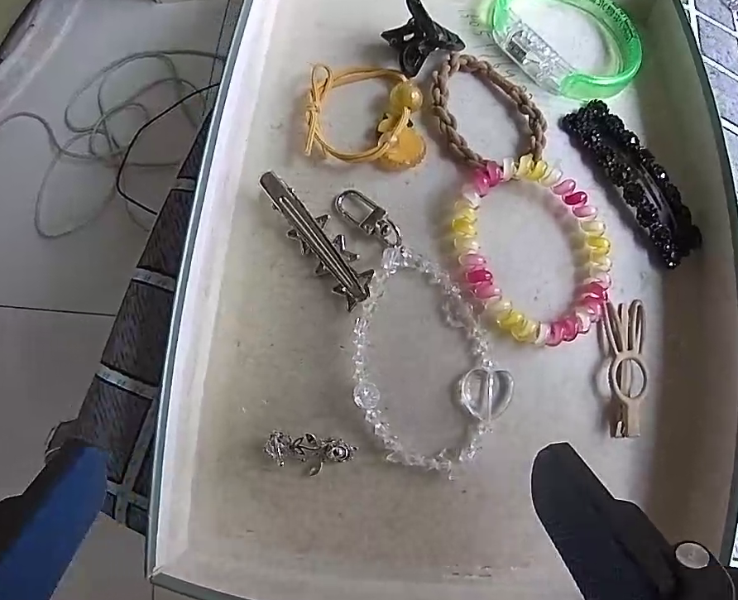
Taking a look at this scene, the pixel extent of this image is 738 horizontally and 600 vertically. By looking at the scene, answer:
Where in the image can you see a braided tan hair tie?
(489, 109)

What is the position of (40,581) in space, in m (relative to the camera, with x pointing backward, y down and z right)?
(-0.068, 0.052, -0.058)

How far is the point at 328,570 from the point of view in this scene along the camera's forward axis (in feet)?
0.568

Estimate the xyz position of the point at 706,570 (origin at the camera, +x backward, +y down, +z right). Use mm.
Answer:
(-64, 45, 59)

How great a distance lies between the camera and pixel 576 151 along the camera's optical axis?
0.210 metres

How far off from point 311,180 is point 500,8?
0.419ft

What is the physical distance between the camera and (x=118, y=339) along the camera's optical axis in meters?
0.193

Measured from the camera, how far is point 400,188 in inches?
8.04

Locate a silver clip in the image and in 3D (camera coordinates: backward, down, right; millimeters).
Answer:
[314,242], at (-194, -22, -21)

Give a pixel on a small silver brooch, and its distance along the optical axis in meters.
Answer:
[310,448], 0.183 meters

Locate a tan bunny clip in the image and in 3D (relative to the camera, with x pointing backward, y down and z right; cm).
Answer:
(624, 369), at (-18.9, 2.8, 10.4)

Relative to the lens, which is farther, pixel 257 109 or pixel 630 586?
pixel 257 109

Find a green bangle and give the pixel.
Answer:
(567, 33)

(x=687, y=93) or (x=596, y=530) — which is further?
(x=687, y=93)

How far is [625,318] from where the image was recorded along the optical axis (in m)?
0.193

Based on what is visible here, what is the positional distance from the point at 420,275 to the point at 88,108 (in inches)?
37.19

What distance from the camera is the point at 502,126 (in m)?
0.211

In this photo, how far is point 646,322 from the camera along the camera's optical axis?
19.5 centimetres

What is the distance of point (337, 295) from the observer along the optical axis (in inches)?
7.69

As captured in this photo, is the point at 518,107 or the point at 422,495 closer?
the point at 422,495

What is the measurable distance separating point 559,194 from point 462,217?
4.3cm

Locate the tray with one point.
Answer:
[227, 477]

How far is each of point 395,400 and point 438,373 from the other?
0.019 metres
